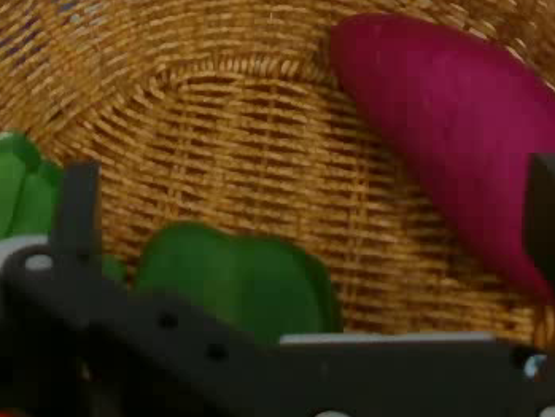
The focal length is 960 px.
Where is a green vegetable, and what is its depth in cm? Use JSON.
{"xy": [240, 276], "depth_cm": 24.0}
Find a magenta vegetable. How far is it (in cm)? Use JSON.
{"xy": [473, 128], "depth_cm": 26.2}
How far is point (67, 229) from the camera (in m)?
0.149
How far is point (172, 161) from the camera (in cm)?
32.7
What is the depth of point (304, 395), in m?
0.098
